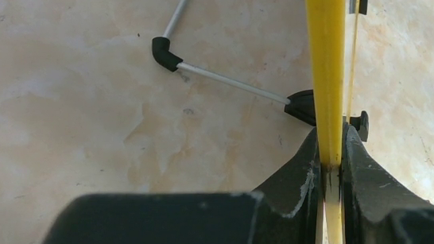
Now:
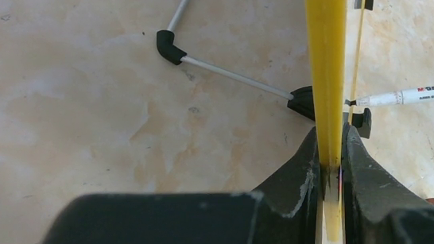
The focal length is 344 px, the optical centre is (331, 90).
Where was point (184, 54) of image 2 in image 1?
[179, 60]
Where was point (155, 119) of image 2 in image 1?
[149, 120]
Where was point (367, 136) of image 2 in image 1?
[365, 138]
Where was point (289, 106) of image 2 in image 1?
[286, 110]
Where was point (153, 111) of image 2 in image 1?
[147, 112]
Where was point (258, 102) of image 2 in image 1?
[253, 104]
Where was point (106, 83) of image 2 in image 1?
[101, 84]
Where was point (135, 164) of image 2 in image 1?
[129, 164]
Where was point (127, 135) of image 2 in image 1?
[121, 136]
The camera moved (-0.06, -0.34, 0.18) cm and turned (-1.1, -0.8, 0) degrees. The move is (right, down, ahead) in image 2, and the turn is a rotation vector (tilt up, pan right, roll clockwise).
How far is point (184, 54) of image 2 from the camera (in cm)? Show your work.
Same point in image 1: (179, 60)
Lens distortion: small
With the camera's turn undone = (179, 60) rotated by (1.1, 0.8, 0) degrees = (184, 54)
Disparity in x = 184 - 184 = 0 px, too small to triangulate
Depth by eye ≈ 23.5 cm
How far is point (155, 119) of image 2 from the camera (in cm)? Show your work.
Same point in image 1: (149, 120)
Lens distortion: small
With the camera's turn undone = (149, 120) rotated by (1.1, 0.8, 0) degrees = (155, 113)
Disparity in y = 113 - 119 = -6 px, too small to triangulate
Depth by eye ≈ 20.8 cm
